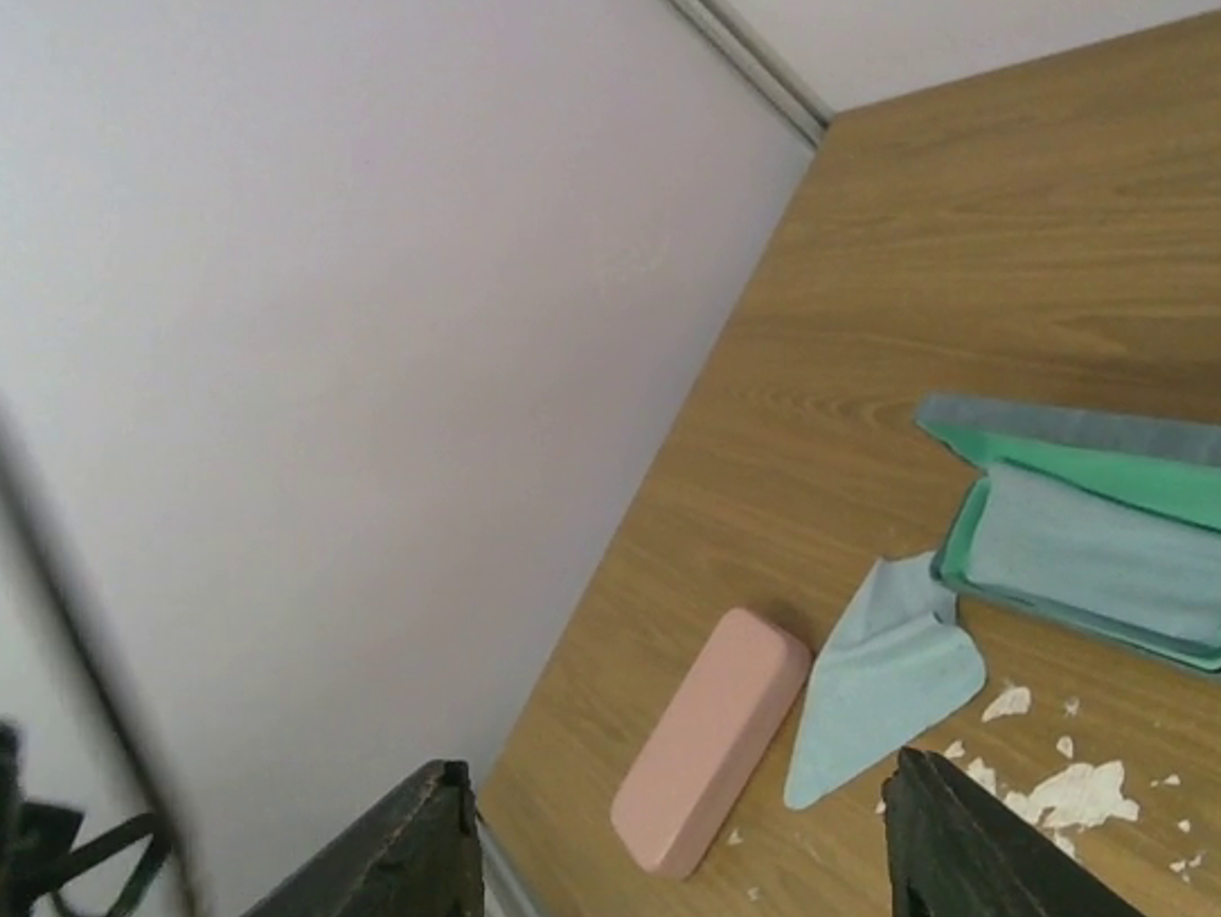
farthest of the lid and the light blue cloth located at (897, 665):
the light blue cloth
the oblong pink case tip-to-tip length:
6.4 in
